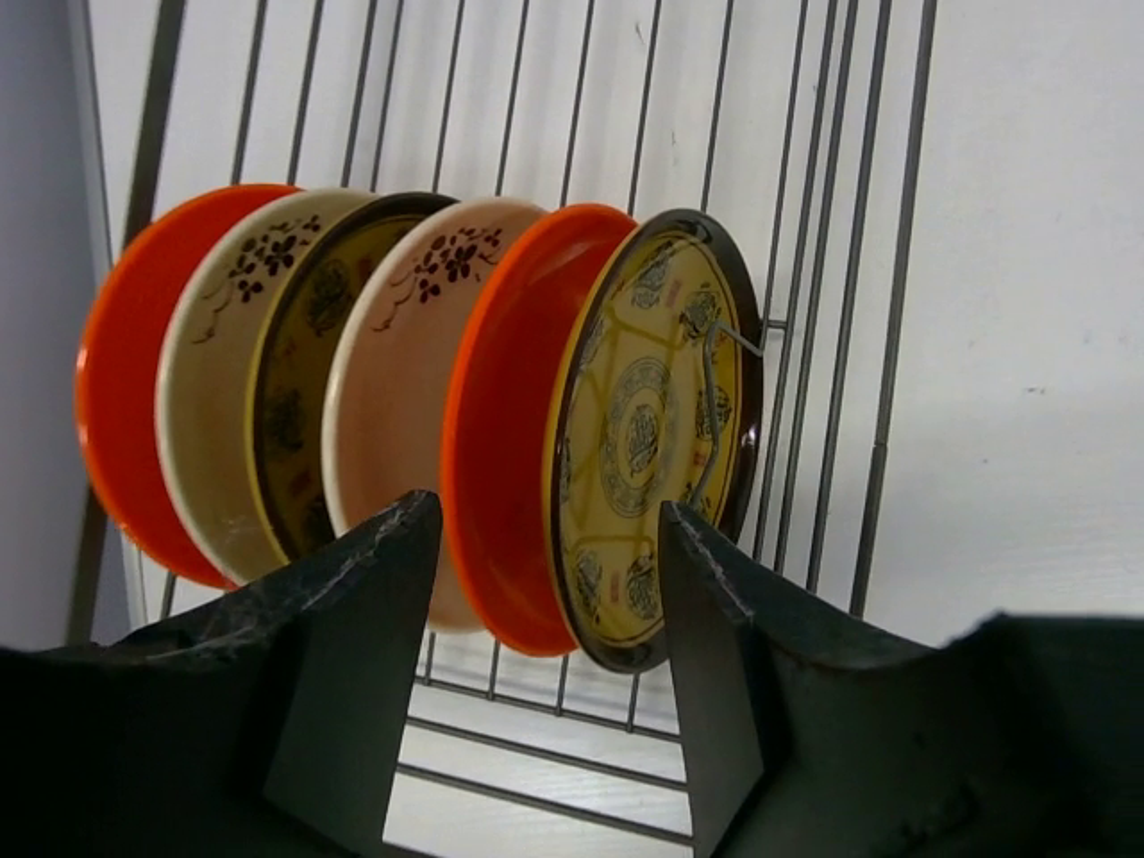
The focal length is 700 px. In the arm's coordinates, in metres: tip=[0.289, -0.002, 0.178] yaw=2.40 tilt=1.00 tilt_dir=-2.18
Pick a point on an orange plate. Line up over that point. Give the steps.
Orange plate: at (526, 311)
Where the gripper would land: (586, 512)
Offset right in the image ~ -0.016 m
Offset up in the image ~ 0.056 m
Image right, in the arm's axes = (cos(yaw), sin(yaw)) = (cos(2.40), sin(2.40)) = (-0.737, 0.675)
Image up, in the arm's axes = (-sin(yaw), cos(yaw)) = (-0.675, -0.737)
Move = offset right * image right + offset up * image up = -0.016 * (-0.737, 0.675) + 0.056 * (-0.675, -0.737) = (-0.026, -0.052) m
Target = tip + move = (0.289, -0.002) + (-0.026, -0.052) = (0.263, -0.054) m
Distance to move = sqrt((-0.026)**2 + (-0.052)**2) = 0.058 m
Lined up already (within 0.02 m)? 0.058 >= 0.02, so no
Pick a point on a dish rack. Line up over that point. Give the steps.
Dish rack: at (740, 111)
Where the gripper would land: (586, 512)
Offset right in the image ~ 0.049 m
Offset up in the image ~ 0.175 m
Image right, in the arm's axes = (cos(yaw), sin(yaw)) = (cos(2.40), sin(2.40)) = (-0.737, 0.675)
Image up, in the arm's axes = (-sin(yaw), cos(yaw)) = (-0.675, -0.737)
Move = offset right * image right + offset up * image up = 0.049 * (-0.737, 0.675) + 0.175 * (-0.675, -0.737) = (-0.154, -0.096) m
Target = tip + move = (0.289, -0.002) + (-0.154, -0.096) = (0.135, -0.098) m
Distance to move = sqrt((-0.154)**2 + (-0.096)**2) = 0.181 m
Lined up already (within 0.02 m)? 0.181 >= 0.02, so no
